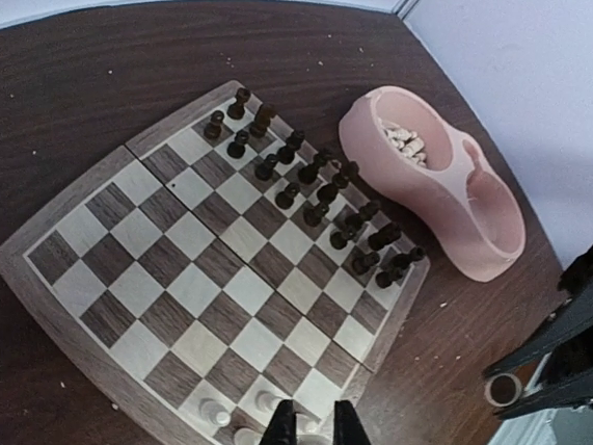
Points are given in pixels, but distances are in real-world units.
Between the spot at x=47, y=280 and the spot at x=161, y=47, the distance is 11.6 in.
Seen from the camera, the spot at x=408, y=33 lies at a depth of 25.5 in.
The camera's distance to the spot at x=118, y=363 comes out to 8.0 in.
